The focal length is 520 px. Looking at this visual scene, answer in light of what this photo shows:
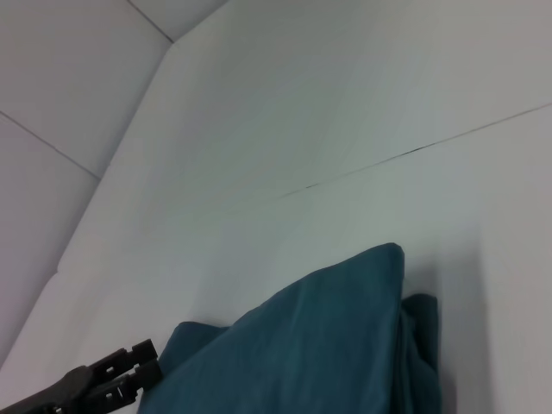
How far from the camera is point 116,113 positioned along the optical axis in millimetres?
1086

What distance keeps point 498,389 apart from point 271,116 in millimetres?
442

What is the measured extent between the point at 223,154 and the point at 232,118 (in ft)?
0.235

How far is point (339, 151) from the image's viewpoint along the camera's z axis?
0.496m

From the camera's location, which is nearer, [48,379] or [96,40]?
[48,379]

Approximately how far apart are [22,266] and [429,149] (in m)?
0.760

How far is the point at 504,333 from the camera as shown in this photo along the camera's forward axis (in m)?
0.288

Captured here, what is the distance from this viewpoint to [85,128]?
1.029m

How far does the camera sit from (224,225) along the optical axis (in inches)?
22.51

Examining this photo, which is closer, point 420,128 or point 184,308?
point 420,128

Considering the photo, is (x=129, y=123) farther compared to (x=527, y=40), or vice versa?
(x=129, y=123)

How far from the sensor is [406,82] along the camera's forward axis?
483 mm

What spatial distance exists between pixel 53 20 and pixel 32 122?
0.693 ft

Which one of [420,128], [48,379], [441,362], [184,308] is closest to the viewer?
[441,362]

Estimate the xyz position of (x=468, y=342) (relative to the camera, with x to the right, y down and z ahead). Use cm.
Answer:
(10.7, 7.6, 29.9)

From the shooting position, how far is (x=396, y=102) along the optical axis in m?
0.476

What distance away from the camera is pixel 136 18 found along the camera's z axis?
1144mm

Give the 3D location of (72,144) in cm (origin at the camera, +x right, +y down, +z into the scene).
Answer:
(-39.7, -12.4, 100.5)

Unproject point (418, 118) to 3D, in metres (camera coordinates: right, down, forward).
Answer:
(0.116, -0.077, 0.442)

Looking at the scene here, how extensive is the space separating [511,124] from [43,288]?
817 mm

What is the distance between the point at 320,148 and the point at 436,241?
198 millimetres

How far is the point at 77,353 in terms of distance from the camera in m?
0.664

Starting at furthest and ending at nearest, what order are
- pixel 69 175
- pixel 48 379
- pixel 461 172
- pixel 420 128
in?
pixel 69 175, pixel 48 379, pixel 420 128, pixel 461 172
